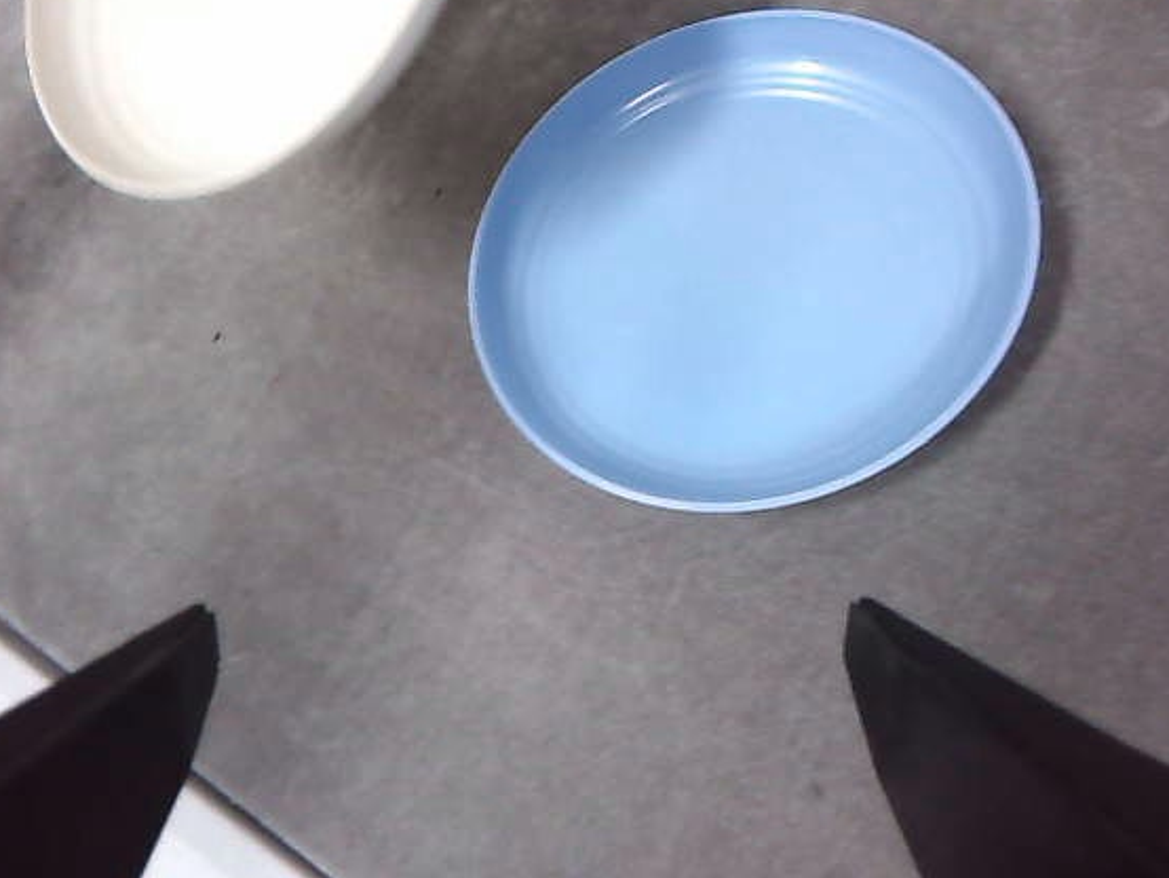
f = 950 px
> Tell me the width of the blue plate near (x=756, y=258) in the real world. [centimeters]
19.9 cm
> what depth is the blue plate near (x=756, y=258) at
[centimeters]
35.8 cm
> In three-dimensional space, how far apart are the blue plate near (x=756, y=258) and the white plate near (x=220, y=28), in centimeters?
21.6 cm
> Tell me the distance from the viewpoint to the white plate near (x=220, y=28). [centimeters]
35.3 cm
